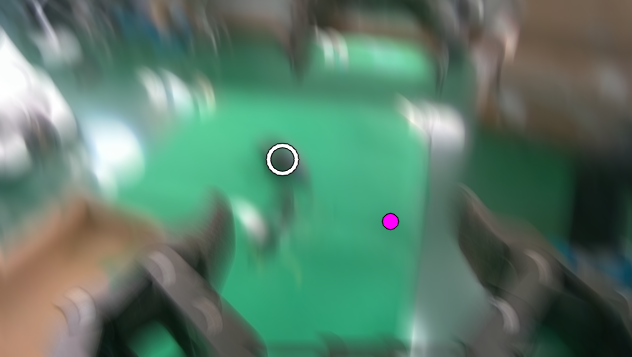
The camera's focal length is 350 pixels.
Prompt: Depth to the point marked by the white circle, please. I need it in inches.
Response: 25.6

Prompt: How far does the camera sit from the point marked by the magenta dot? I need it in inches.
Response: 21.8

